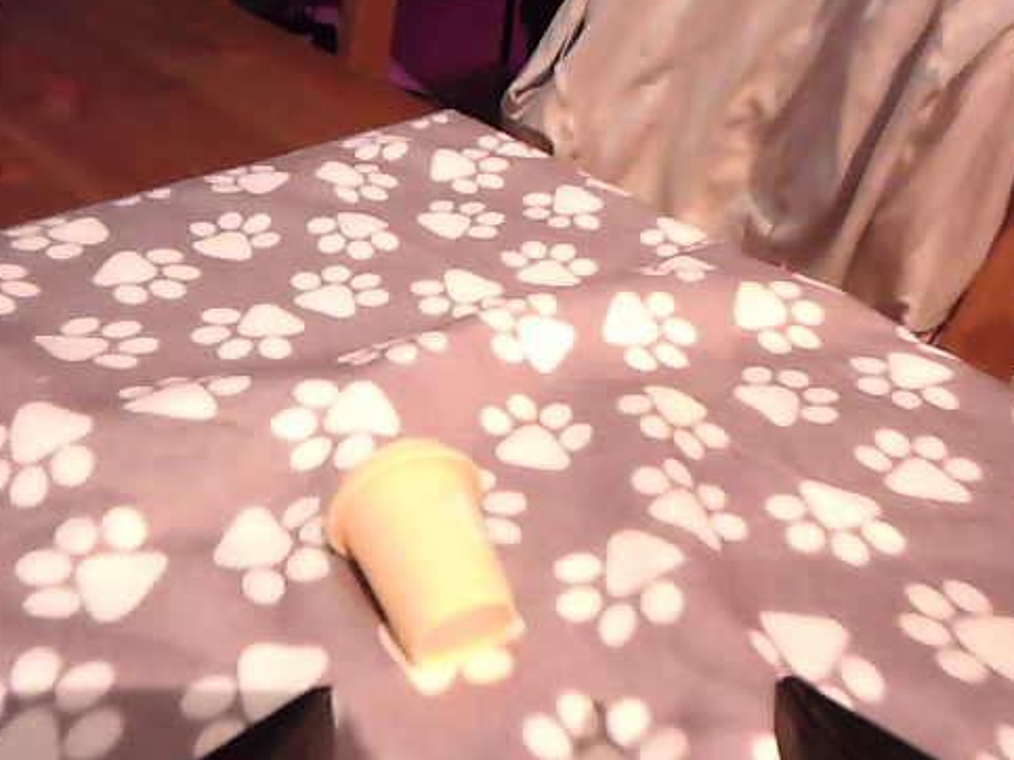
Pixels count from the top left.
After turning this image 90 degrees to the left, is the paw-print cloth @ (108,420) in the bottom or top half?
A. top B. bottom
B.

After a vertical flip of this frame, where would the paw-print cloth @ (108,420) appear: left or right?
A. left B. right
A.

